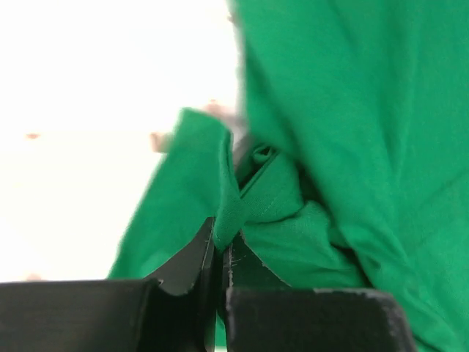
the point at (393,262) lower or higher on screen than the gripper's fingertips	Lower.
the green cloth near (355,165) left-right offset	7 cm to the right.
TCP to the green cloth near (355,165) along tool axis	3 cm.
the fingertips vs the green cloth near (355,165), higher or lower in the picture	Lower.
